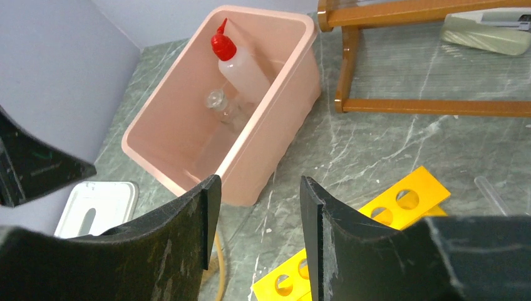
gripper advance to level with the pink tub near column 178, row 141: 24.7 cm.
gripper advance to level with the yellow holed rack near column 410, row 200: 5.7 cm.
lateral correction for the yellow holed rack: Right.
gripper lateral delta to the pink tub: Left: 16.3 cm.
